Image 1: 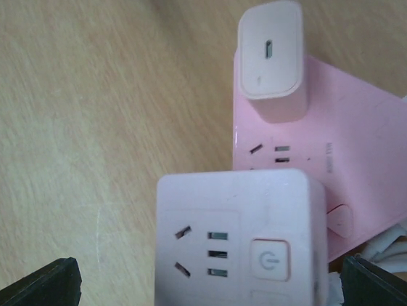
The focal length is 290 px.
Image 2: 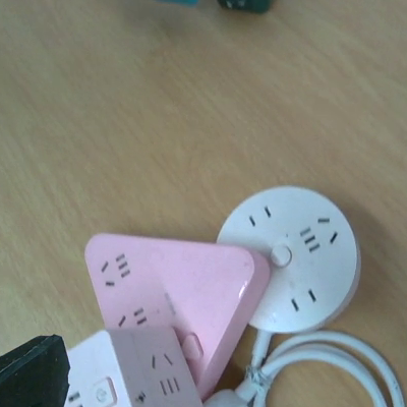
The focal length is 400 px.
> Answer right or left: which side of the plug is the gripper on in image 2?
right
